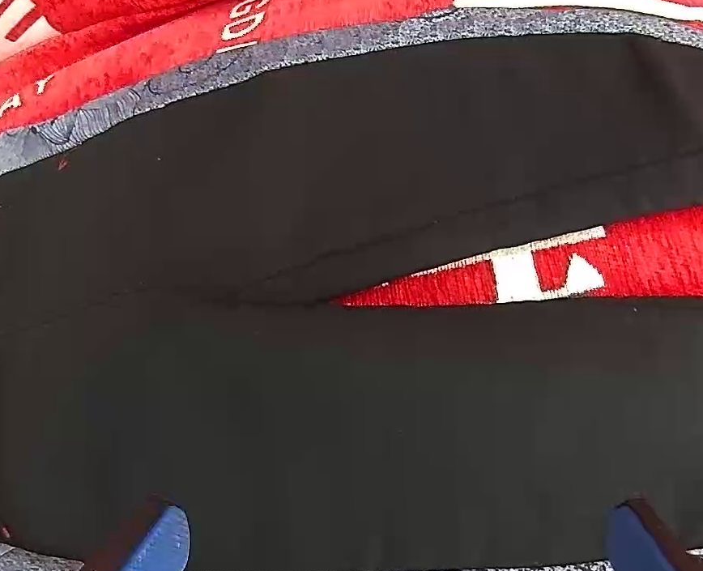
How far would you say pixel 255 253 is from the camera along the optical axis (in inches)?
9.21

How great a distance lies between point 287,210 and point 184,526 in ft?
0.542

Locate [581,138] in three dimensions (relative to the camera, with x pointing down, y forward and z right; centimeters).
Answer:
(-7.8, 22.5, 11.3)

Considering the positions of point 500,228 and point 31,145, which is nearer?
point 500,228

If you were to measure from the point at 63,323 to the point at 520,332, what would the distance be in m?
0.237

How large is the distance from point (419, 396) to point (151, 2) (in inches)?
14.86

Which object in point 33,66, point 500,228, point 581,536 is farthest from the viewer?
point 33,66

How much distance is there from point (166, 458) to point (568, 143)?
0.243 m

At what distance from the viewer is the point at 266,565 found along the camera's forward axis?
18.6cm

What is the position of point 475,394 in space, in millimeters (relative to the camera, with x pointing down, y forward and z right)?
(43, 191, 49)

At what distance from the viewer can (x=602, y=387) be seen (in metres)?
0.180

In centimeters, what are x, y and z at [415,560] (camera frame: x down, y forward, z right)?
(11.0, 17.7, 2.5)

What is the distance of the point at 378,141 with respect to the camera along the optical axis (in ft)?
0.802

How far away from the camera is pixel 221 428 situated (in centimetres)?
20.6

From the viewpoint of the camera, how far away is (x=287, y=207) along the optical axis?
23.9 centimetres

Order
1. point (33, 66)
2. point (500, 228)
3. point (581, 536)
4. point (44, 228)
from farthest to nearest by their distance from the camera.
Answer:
point (33, 66)
point (44, 228)
point (500, 228)
point (581, 536)

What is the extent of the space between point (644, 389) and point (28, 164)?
421 millimetres

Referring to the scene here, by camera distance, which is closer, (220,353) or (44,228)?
(220,353)

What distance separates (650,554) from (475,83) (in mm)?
241

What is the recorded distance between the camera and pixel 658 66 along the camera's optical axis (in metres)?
0.237

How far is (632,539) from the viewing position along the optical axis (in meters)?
0.084

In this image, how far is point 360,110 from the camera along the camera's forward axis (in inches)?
10.04
